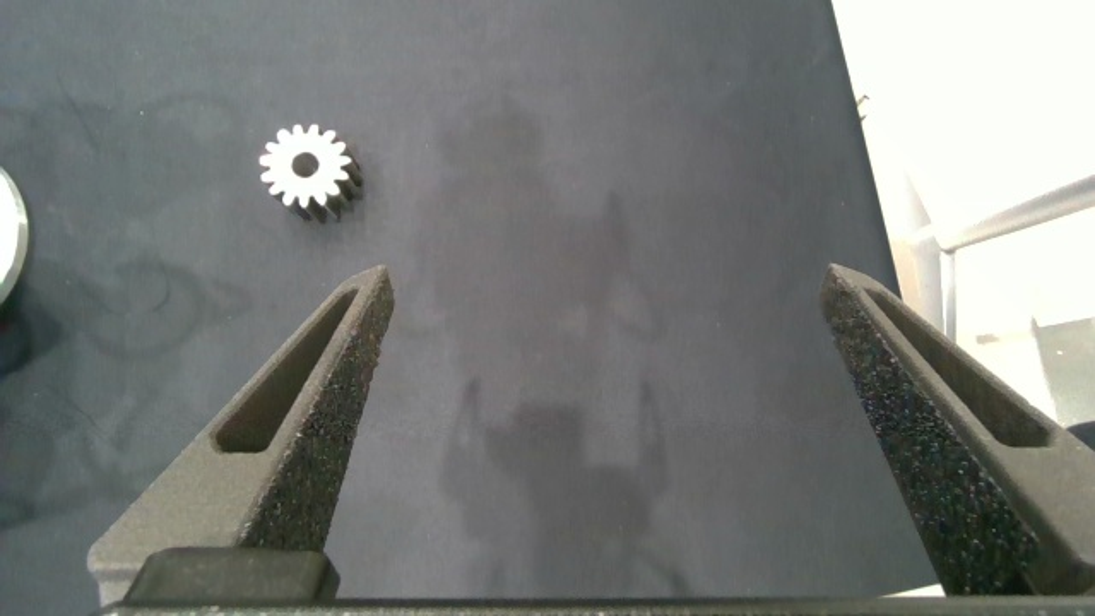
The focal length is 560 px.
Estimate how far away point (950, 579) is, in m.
0.082
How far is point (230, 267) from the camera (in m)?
0.333
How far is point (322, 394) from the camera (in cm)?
8.9
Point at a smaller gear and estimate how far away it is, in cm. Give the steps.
Location: (313, 171)
Edges: (280, 199), (342, 142)
Size in the image = sqrt((342 - 280)^2 + (199 - 142)^2) = 84 px
Actual size ≈ 4.7 cm
Distance from the camera = focal length * actual size / size in the image = 560 * 4.7 / 84 = 31.3 cm
